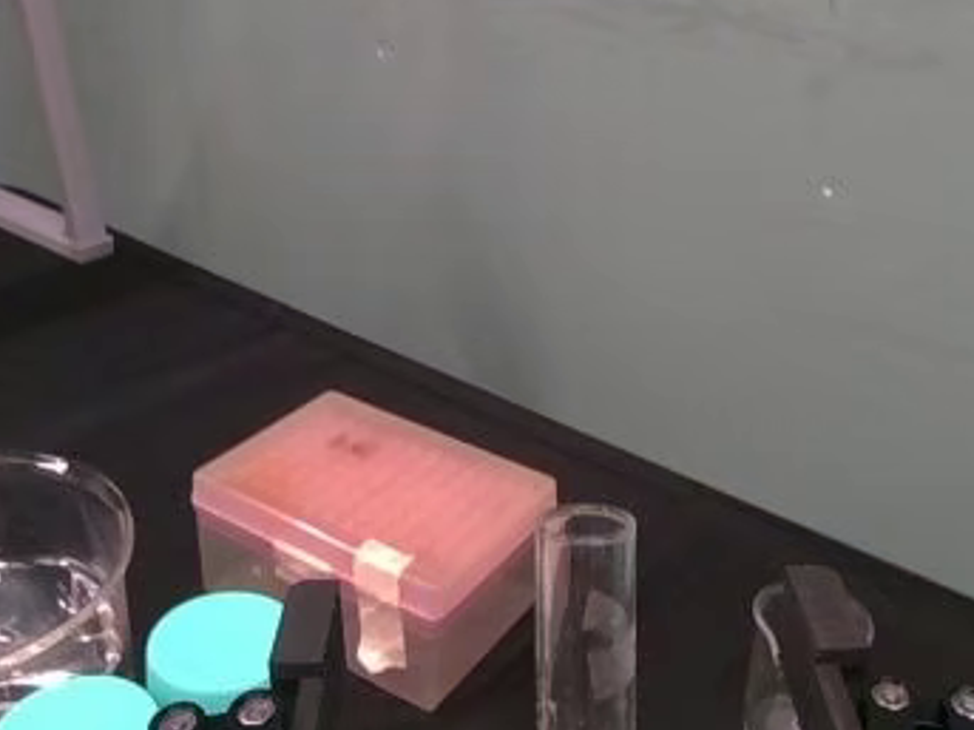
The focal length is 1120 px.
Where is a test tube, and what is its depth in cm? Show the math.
Pixel: (586, 541)
Edge pixels: (538, 671), (634, 671)
Size in pixels = 634 - 538 = 96 px
Physical size ≈ 1.8 cm
Depth = focal length × physical size / size in pixels = 1120 × 1.8 / 96 = 21.0 cm
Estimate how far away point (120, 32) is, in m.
1.189
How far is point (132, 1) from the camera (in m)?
1.163
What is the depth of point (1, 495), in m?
0.313
